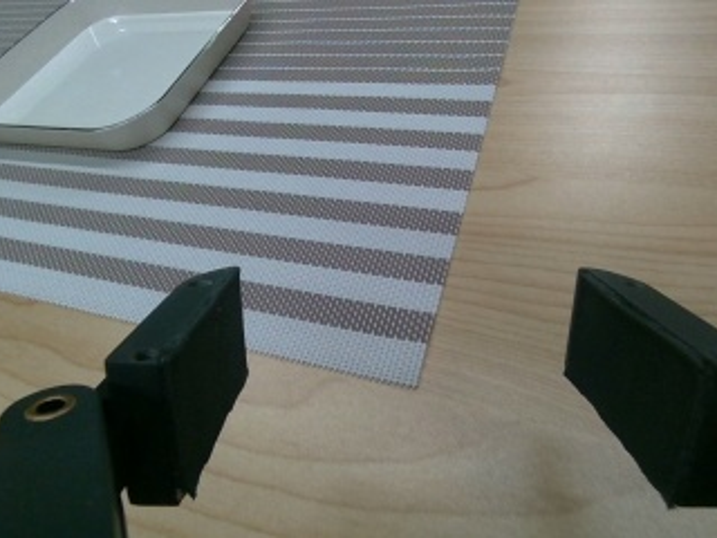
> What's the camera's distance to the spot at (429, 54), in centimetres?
About 25.0 cm from the camera.
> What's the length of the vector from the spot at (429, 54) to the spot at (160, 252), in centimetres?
It comes to 16.4 cm.
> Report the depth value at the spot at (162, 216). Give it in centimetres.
21.6 cm.
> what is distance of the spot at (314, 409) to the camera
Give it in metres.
About 0.149 m.
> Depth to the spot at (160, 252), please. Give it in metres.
Looks like 0.203 m.
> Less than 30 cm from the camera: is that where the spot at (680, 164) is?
Yes.
